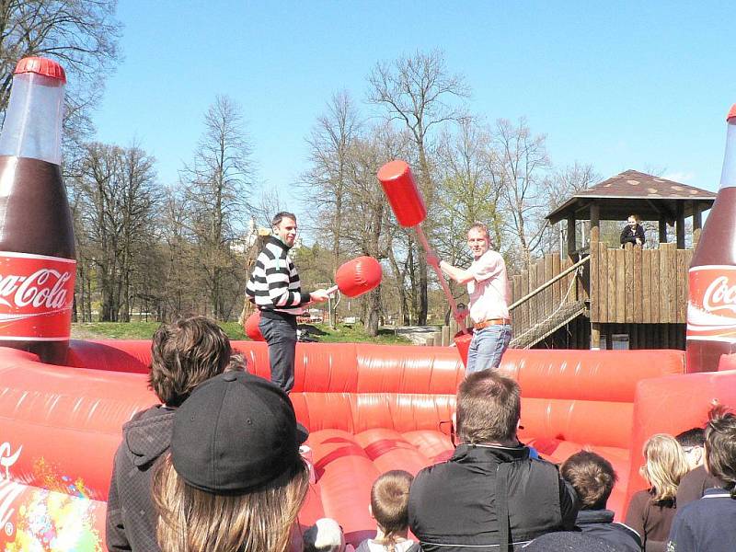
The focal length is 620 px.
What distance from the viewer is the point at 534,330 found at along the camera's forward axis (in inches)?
487

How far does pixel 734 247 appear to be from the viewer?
435 centimetres

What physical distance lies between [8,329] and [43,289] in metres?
0.34

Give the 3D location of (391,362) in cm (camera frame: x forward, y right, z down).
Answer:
(620, 24, 87)

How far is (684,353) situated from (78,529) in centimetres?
512

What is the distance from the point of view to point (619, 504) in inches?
154

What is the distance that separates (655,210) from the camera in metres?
13.5

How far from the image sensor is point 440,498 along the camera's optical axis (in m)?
1.88

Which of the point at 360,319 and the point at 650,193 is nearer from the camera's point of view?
the point at 650,193

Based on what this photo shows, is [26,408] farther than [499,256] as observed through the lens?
No

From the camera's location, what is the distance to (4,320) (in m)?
4.10

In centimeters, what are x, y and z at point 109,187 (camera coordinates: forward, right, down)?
(2973, -1246, -429)

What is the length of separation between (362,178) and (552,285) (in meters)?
12.5

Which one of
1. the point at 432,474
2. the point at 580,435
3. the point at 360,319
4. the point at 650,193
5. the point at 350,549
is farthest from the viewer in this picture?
the point at 360,319

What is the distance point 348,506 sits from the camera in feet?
11.7

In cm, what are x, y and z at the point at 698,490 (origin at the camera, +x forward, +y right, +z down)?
(247, 133, 86)

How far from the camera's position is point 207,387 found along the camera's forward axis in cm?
120

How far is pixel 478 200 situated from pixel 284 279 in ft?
74.5

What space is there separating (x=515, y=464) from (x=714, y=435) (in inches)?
33.0

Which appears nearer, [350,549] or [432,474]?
[432,474]

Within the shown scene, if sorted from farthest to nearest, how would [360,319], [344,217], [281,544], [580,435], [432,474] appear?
[360,319], [344,217], [580,435], [432,474], [281,544]

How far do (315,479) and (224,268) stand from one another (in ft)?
73.4

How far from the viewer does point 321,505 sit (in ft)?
11.7
